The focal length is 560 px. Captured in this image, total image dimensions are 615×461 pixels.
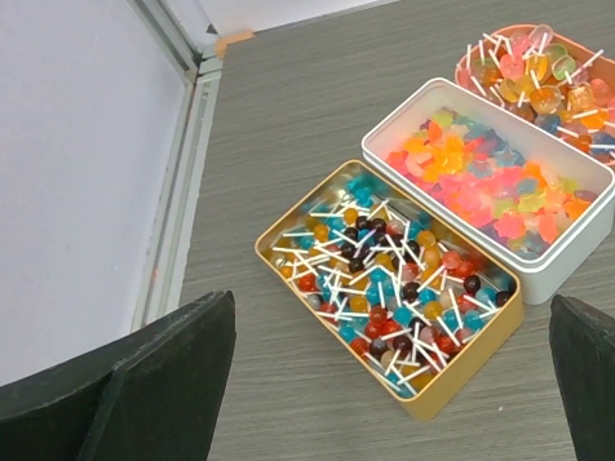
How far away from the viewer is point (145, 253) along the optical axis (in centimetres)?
62.2

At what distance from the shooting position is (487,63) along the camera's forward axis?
1.577 ft

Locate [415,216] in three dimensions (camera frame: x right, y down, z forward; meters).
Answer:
(0.090, -0.012, 0.454)

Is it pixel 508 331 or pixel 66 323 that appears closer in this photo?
pixel 508 331

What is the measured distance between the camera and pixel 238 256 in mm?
528

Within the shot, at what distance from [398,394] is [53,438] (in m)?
0.334

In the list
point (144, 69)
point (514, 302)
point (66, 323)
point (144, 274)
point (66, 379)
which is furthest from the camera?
point (144, 69)

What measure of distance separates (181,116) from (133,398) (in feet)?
2.153

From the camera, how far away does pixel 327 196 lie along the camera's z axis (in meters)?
0.498

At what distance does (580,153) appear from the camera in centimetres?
37.7

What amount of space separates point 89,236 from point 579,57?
478mm

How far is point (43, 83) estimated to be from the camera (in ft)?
1.781

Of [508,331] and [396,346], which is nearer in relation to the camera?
[508,331]

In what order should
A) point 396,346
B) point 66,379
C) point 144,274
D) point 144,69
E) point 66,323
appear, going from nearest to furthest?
point 66,379, point 396,346, point 66,323, point 144,274, point 144,69

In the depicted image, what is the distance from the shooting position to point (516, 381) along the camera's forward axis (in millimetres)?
370

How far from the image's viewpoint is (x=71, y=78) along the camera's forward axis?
57.9 cm

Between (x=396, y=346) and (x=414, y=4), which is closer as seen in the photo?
(x=396, y=346)

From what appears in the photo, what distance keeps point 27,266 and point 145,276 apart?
5.01 inches

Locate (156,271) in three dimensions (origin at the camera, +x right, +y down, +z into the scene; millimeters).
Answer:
(-147, 42, 590)

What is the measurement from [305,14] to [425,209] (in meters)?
0.405

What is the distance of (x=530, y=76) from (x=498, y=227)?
141 millimetres

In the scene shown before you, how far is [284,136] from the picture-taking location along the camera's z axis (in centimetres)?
59.2

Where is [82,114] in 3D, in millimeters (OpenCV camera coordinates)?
(-214, -112, 583)
